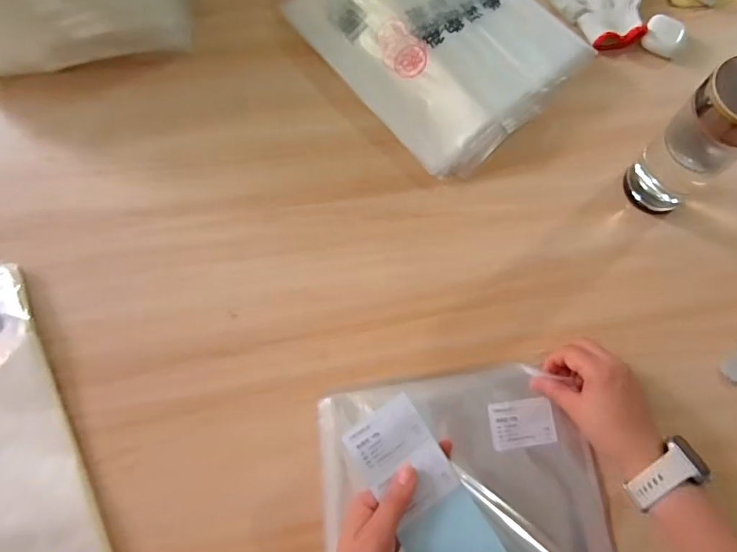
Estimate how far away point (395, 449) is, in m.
0.39
